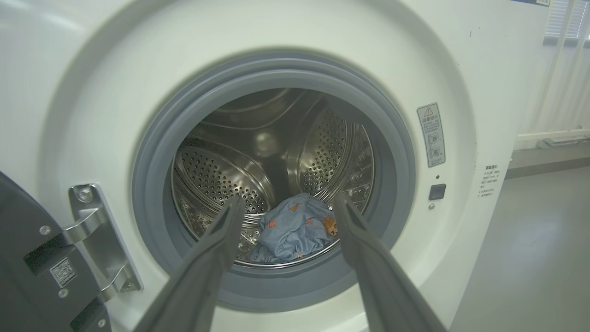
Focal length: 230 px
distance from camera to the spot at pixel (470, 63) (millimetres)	216
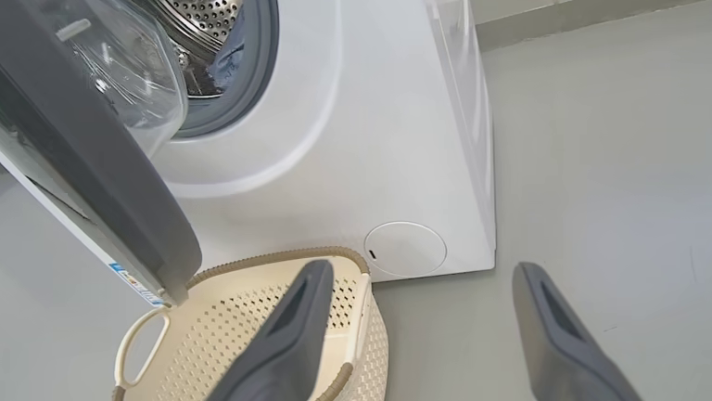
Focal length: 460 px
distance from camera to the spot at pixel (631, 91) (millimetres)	778
